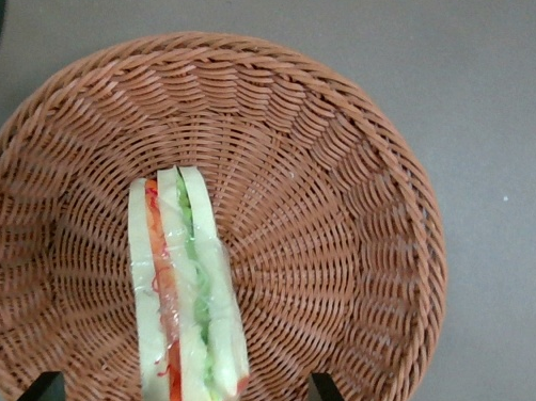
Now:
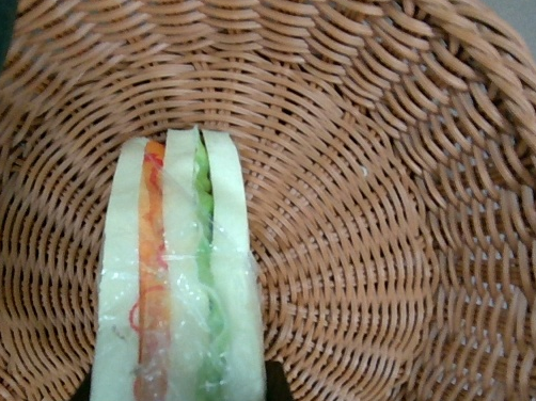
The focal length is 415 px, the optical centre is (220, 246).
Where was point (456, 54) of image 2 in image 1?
[320, 98]
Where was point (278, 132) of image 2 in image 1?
[229, 159]
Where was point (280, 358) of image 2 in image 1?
[258, 310]
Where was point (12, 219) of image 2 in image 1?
[66, 244]
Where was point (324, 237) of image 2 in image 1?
[271, 223]
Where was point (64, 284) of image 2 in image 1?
[106, 282]
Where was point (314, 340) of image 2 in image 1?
[278, 294]
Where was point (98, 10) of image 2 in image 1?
[103, 106]
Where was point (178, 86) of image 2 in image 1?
[160, 140]
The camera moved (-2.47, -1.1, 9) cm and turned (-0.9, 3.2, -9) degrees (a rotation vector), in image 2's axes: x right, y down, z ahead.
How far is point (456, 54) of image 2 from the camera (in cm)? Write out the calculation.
Same point in image 1: (320, 98)
Lens distortion: small
Without the rotation = (320, 98) rotated by (0.9, -3.2, 9) degrees = (318, 108)
Disparity in x = 318 - 456 = -138 px
Pixels from centre = 318 - 220 = 98 px
Depth = (focal length · move right - pixels from centre · move ahead) / disparity = (415 · (-2.47) - 98 · 9) / (-138) = (-1025.05 - 882) / (-138) = -1907.05 / (-138) = 13.8 cm
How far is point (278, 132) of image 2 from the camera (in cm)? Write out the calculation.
Same point in image 1: (229, 159)
Lens distortion: small
Without the rotation = (229, 159) rotated by (0.9, -3.2, 9) degrees = (220, 153)
Disparity in x = 220 - 278 = -58 px
Pixels from centre = 220 - 220 = 0 px
Depth = (focal length · move right - pixels from centre · move ahead) / disparity = (415 · (-2.47) - 0 · 9) / (-58) = (-1025.05 - 0) / (-58) = -1025.05 / (-58) = 17.7 cm
